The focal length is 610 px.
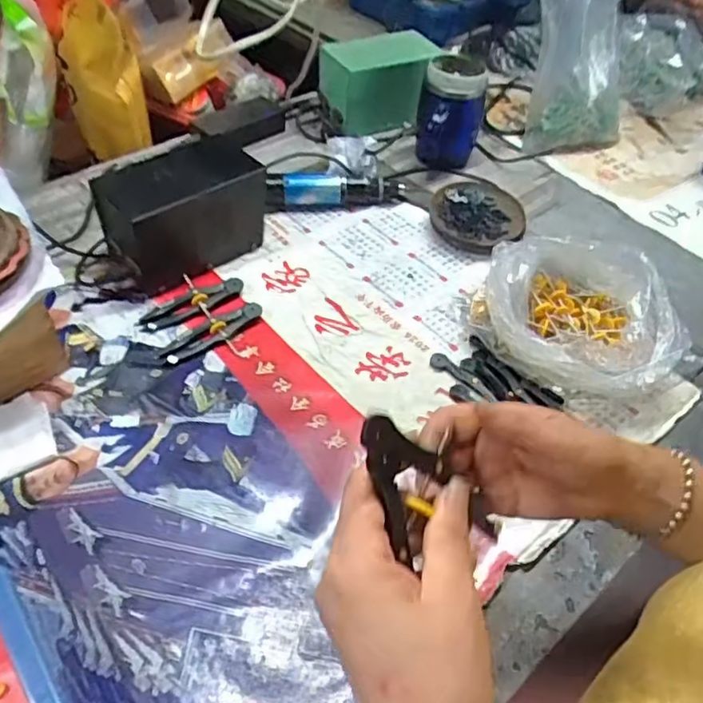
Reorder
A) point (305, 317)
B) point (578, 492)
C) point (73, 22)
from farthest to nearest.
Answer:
point (73, 22) → point (305, 317) → point (578, 492)

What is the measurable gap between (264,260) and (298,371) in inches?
6.57

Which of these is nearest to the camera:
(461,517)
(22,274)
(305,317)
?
(461,517)

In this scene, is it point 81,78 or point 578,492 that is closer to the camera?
point 578,492

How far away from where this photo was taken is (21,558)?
0.452 meters

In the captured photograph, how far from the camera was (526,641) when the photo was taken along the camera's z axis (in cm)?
42.7

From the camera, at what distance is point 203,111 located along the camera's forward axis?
865mm

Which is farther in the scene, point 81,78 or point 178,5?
point 178,5

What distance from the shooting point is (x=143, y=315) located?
24.32 inches

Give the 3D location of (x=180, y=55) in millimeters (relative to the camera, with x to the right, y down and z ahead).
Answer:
(-241, -416, 854)

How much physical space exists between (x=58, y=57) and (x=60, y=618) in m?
0.673

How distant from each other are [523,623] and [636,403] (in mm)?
250

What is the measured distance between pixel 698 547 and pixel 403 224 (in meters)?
0.490

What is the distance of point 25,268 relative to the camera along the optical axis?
0.493m

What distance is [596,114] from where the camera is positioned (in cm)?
88.2

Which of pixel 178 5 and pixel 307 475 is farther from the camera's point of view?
pixel 178 5

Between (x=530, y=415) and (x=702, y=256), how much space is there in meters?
0.511

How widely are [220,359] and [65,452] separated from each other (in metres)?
0.158

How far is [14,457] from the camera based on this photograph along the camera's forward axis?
50.4cm

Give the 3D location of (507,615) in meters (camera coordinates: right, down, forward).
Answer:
(0.112, 0.190, 0.436)

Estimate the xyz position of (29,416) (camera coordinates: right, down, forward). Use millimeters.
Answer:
(-283, 57, 534)

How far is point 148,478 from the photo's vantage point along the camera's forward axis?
50.4 cm

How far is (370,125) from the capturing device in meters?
1.007
